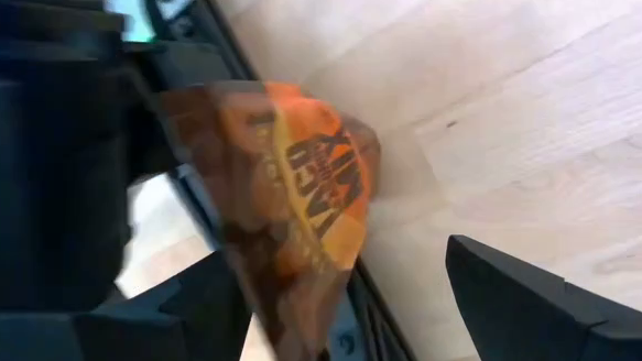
the spot at pixel x=615, y=286 depth value ... 19.2 centimeters.
the spot at pixel x=49, y=179 depth estimate ... 6.8 centimeters.
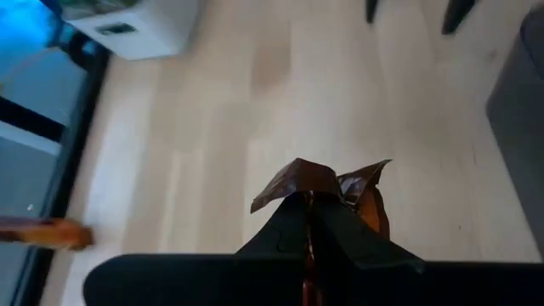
the spot at pixel x=206, y=69 depth value ... 34.7 centimeters.
the spot at pixel x=298, y=165 depth estimate ... 10.3 centimeters.
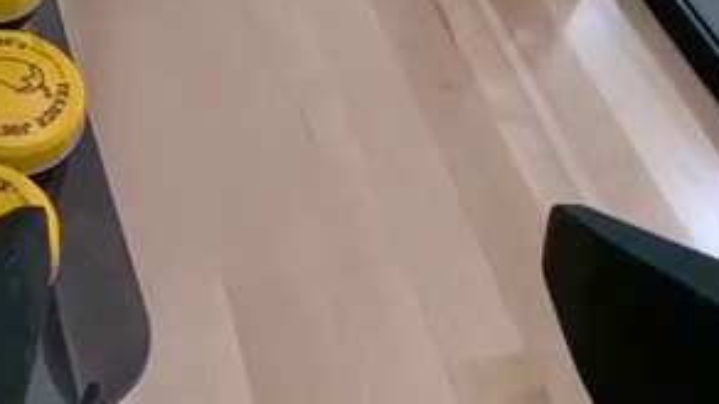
the spot at pixel x=469, y=52 depth value ... 51.9 centimeters.
the spot at pixel x=368, y=146 depth estimate ... 43.8 centimeters.
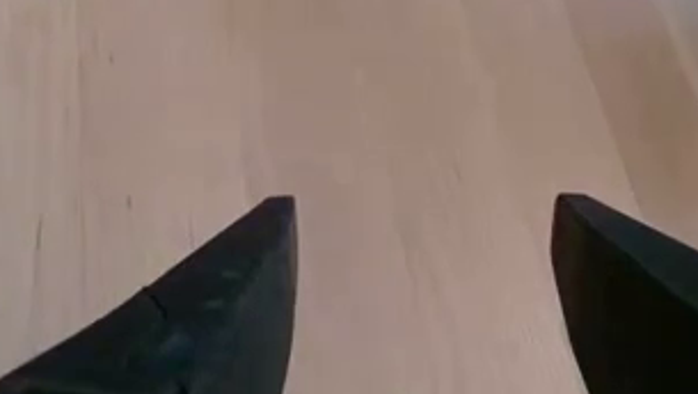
the spot at pixel x=113, y=88 depth value ... 22.1 centimeters.
the spot at pixel x=168, y=49 depth estimate ... 23.2 centimeters.
